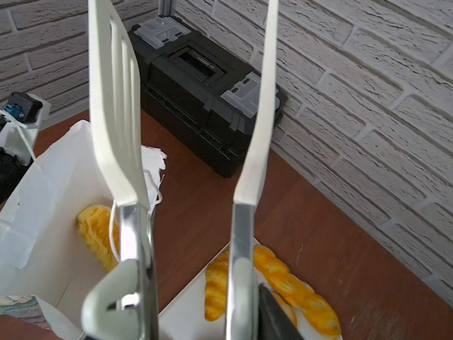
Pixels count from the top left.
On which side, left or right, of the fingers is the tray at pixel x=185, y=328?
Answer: left
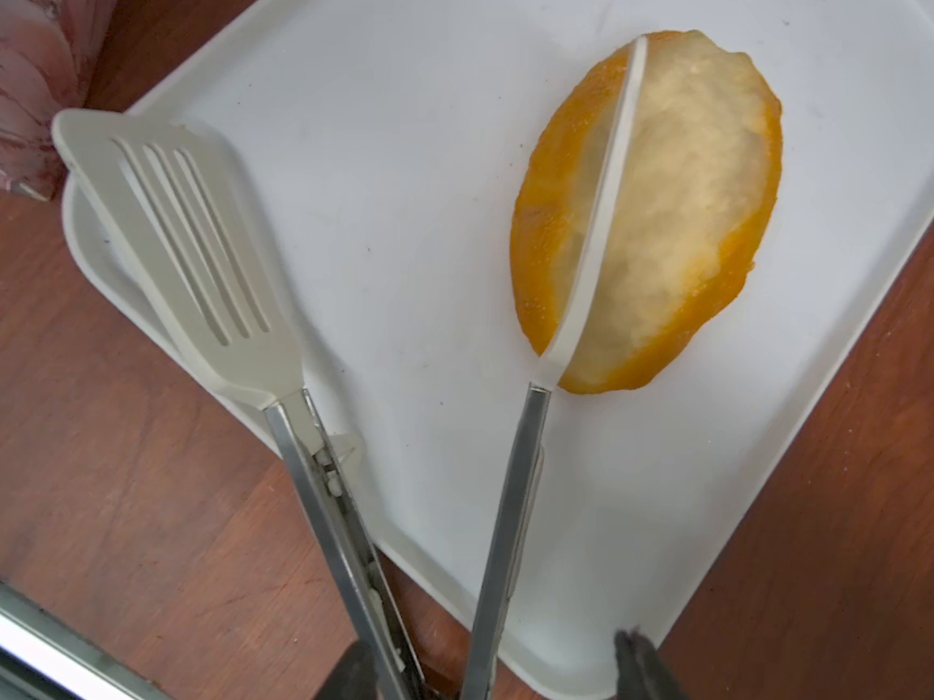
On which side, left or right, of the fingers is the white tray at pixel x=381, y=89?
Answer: left
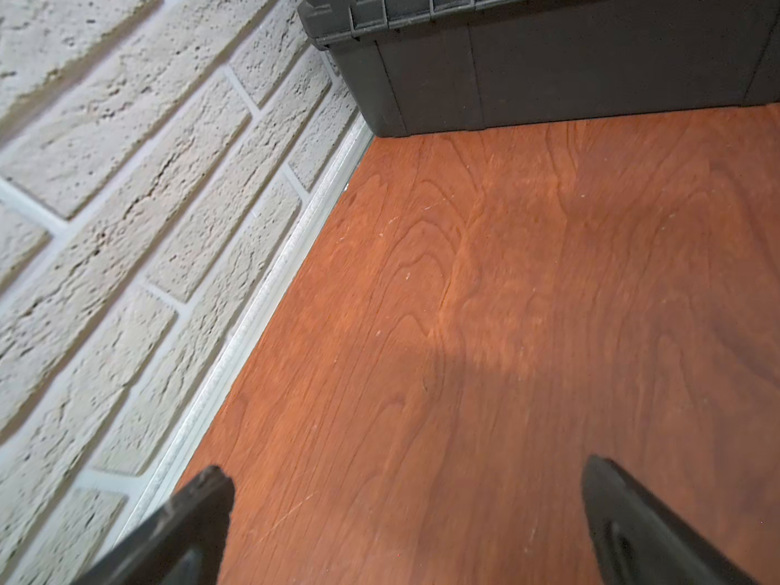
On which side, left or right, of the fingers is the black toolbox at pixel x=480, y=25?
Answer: right
